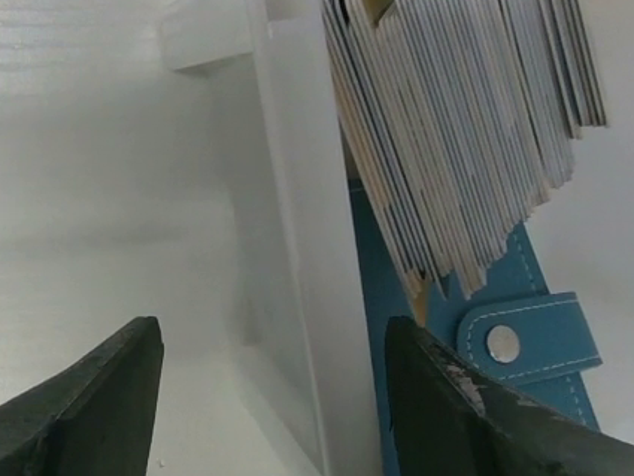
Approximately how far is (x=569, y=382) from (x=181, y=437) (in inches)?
4.32

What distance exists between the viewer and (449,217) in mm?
121

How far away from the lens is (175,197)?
17.0 cm

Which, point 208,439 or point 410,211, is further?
point 208,439

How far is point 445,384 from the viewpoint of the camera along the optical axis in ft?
0.331

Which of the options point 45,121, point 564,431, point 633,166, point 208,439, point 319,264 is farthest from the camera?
point 633,166

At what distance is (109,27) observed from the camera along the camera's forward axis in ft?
0.510

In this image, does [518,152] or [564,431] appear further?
[518,152]

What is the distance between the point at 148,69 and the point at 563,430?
12.6cm

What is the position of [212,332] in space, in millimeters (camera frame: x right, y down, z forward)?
(-30, 27, 181)

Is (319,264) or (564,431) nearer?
(564,431)

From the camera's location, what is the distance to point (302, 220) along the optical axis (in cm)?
10.1

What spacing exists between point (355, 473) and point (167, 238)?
8.5 cm

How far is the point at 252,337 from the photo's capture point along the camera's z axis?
0.187 metres

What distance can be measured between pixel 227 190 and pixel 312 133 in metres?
0.080

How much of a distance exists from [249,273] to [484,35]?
9.4 centimetres

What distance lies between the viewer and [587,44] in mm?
119

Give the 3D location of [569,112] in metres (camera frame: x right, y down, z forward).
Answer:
(0.046, -0.023, 0.122)

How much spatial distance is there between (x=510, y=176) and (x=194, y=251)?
8.8 cm

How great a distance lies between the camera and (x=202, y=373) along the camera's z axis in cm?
18.3

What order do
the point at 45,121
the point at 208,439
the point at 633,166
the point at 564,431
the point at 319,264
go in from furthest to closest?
the point at 633,166, the point at 208,439, the point at 45,121, the point at 319,264, the point at 564,431

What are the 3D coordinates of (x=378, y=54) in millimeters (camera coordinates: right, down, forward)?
(10, -31, 110)

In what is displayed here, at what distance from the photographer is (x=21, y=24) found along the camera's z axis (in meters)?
0.148
